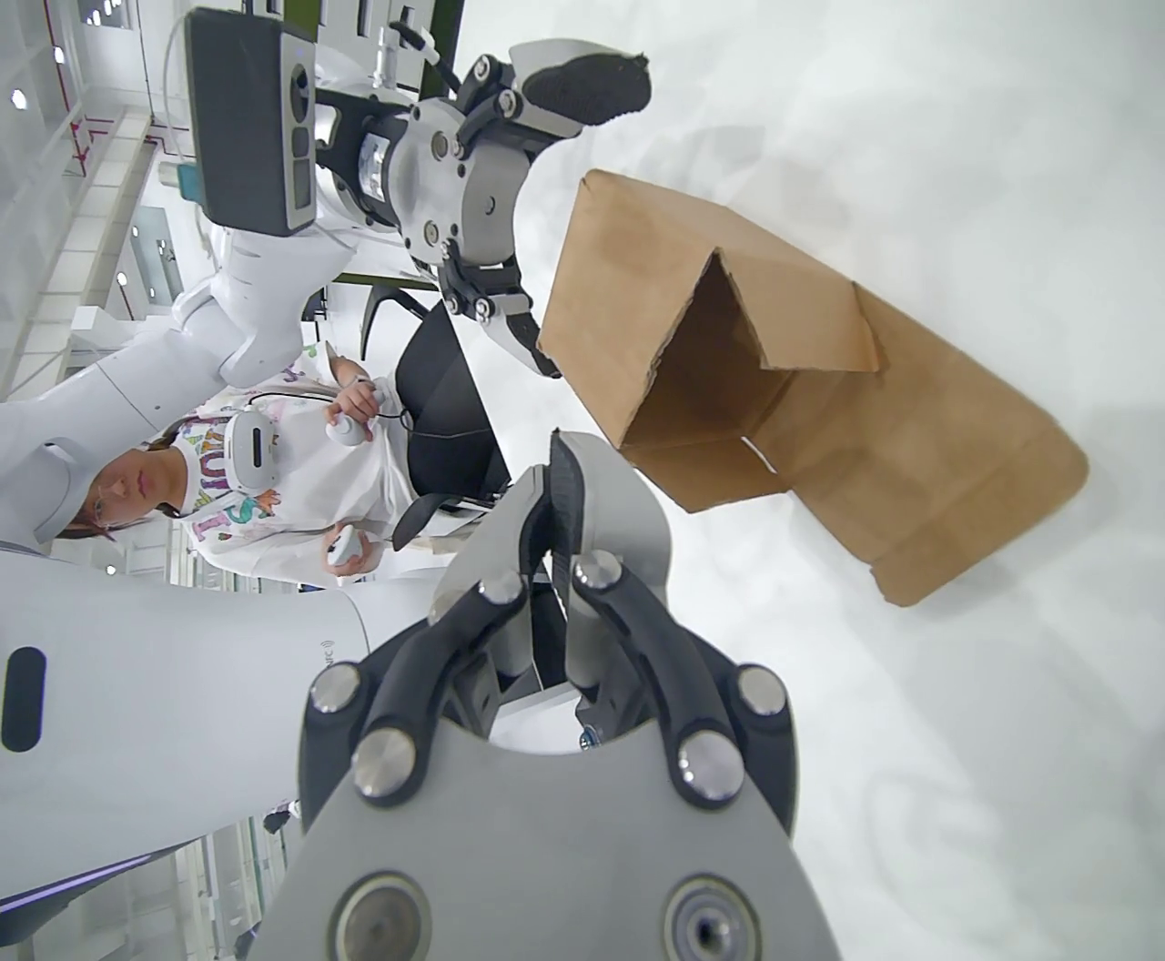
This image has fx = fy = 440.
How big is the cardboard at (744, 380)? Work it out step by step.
Real size: about 19.8 cm
Edges: (557, 271), (1013, 538)
Size in the image = sqrt((1013 - 557)^2 + (538 - 271)^2) = 528 px
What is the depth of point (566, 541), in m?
0.11
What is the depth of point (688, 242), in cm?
13.4
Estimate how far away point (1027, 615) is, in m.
0.13
